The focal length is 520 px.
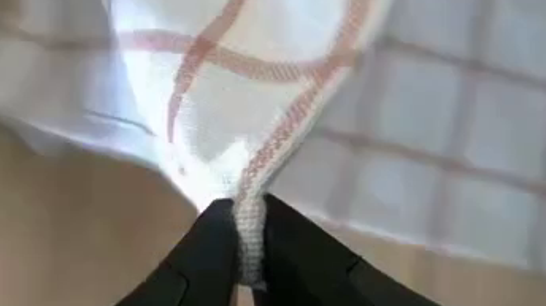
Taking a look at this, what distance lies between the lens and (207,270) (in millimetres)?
70

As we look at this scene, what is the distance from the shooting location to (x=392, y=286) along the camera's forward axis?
7.0 centimetres

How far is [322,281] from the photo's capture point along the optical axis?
71mm

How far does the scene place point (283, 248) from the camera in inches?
3.21

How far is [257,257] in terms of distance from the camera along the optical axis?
0.094 m

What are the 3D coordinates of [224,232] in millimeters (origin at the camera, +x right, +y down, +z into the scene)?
(-8, 13, 86)

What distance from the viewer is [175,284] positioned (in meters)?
0.066

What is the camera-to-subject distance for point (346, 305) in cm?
6.5

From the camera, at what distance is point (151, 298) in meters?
0.062

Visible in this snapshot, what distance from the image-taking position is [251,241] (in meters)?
0.094
